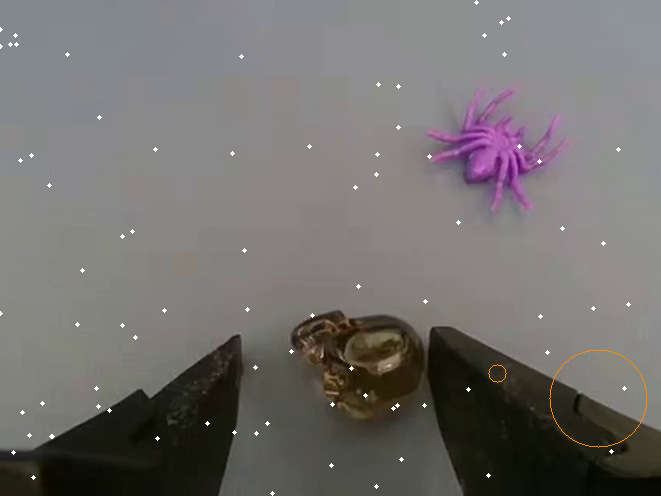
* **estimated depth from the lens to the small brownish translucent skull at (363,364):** 9.7 cm.
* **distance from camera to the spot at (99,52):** 11.6 cm.
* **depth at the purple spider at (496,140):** 12.0 cm.
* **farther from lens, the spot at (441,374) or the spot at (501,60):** The spot at (501,60).
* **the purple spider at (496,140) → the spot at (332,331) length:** 5.9 cm.
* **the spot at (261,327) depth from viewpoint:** 10.1 cm.
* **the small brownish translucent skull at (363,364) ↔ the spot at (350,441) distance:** 1.5 cm.
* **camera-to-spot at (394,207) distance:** 11.3 cm.
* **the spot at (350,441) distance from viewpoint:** 9.7 cm.
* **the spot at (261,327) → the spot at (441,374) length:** 3.6 cm.
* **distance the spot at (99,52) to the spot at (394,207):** 7.8 cm.
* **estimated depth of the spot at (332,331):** 9.9 cm.
